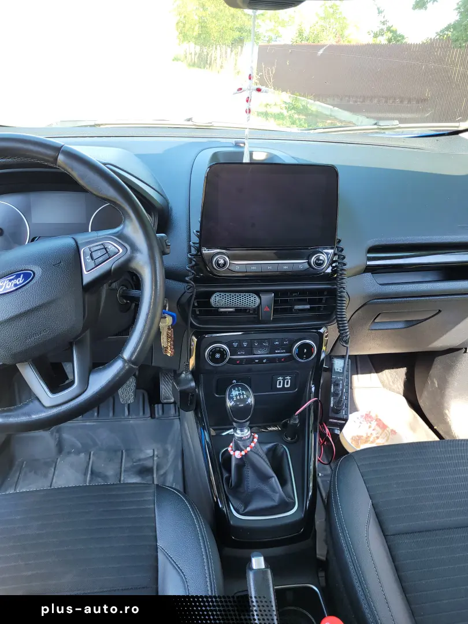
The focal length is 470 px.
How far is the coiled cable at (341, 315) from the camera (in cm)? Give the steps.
Endpoints: (340, 240), (339, 412)
Real size ≈ 32.2 cm
Apparent size = √((340 - 339)² + (412 - 240)²) = 172 px
Depth = focal length · real size / apparent size = 470 · 32.2 / 172 = 88.0 cm
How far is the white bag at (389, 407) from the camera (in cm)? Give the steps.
Endpoints: (339, 437), (437, 437)
Real size ≈ 27.4 cm
Apparent size = 437 - 339 = 98 px
Depth = focal length · real size / apparent size = 470 · 27.4 / 98 = 131.4 cm
